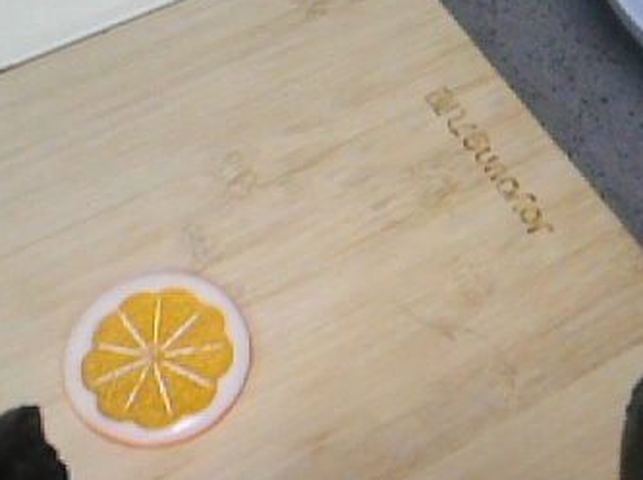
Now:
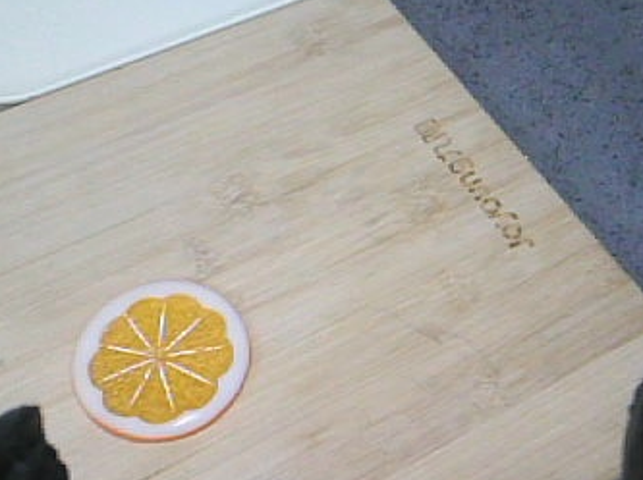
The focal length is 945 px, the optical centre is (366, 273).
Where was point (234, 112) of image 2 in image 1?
[231, 79]
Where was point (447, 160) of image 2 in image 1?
[460, 135]
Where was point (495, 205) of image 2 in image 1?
[512, 185]
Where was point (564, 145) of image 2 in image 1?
[587, 112]
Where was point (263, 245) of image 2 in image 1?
[264, 229]
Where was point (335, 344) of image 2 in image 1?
[341, 338]
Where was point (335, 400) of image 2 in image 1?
[341, 400]
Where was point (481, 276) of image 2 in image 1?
[496, 263]
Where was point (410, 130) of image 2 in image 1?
[421, 101]
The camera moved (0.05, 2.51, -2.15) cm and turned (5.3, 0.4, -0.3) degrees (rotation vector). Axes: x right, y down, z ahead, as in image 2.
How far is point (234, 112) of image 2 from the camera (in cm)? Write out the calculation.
Same point in image 1: (231, 79)
Lens distortion: small
With the camera's turn undone = (231, 79) rotated by (-5.3, -0.4, 0.3) degrees = (227, 168)
Shift in y = 168 - 112 = 56 px
Pixels from centre = 168 - 273 = -105 px
Depth = (focal length * move down - pixels from centre * move ahead) / shift = (945 * 2.51 - (-105) * (-2.15)) / 56 = (2371.95 - 225.75) / 56 = 2146.2 / 56 = 38.3 cm
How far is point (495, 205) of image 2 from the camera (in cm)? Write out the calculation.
Same point in image 1: (512, 185)
Lens distortion: small
With the camera's turn undone = (512, 185) rotated by (-5.3, -0.4, 0.3) degrees = (505, 273)
Shift in y = 273 - 205 = 68 px
Pixels from centre = 273 - 273 = 0 px
Depth = (focal length * move down - pixels from centre * move ahead) / shift = (945 * 2.51 - 0 * (-2.15)) / 68 = (2371.95 - 0) / 68 = 2371.95 / 68 = 34.9 cm
